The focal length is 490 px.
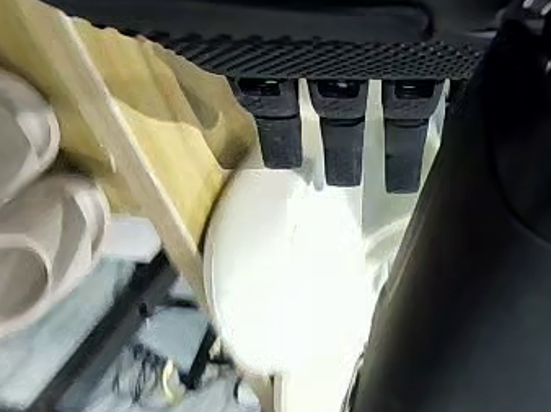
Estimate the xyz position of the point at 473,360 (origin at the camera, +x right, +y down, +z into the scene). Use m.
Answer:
(0.027, 0.021, 0.065)

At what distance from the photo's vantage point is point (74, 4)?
67mm

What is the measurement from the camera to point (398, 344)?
0.08 meters

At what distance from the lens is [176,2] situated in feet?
0.21

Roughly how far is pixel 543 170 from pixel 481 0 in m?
0.02

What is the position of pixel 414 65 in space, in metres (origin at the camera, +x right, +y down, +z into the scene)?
(0.023, -0.024, 0.080)

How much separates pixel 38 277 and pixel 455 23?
1.551 ft

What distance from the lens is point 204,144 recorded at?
0.23 meters

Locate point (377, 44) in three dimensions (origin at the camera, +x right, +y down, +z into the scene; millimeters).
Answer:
(14, -23, 69)

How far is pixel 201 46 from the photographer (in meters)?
0.08

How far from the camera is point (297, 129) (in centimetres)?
14.2

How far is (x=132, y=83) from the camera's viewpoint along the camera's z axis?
0.20 metres

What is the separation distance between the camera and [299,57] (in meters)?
0.08

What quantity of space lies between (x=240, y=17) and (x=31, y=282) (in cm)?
45.9

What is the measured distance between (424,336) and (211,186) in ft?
0.61

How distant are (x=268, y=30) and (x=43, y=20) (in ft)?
0.48

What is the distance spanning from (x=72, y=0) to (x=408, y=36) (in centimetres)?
4.2

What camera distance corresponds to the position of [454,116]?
62 millimetres
